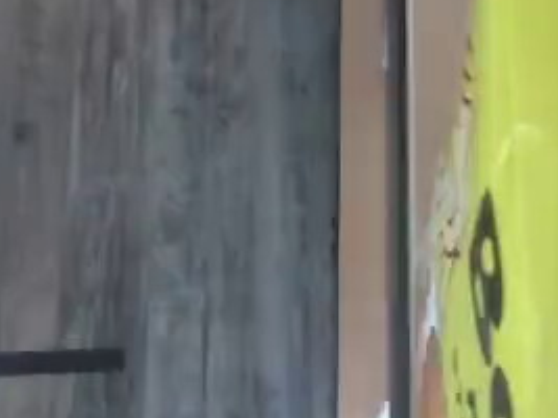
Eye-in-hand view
Tell me the distance from the viewpoint to the point at (x=285, y=414). Roughly is fine. 1017 mm
Along the viewing direction, how far away is the point at (x=439, y=15)? Roughly is fine. 336 mm
What's the 3D distance the point at (x=118, y=291) to the point at (x=11, y=270)? Roughly is fine. 88 mm
Determine whether the point at (x=421, y=210) is positioned at a distance of less than 100 mm from the camera. no
How far is the point at (x=214, y=366) from where the picture was taken? Roughly is fine. 1028 mm
please estimate depth for the point at (x=86, y=299)
Roughly is fine. 1045 mm
Along the viewing direction, how far away is the point at (x=11, y=270)? Roughly is fine. 1053 mm
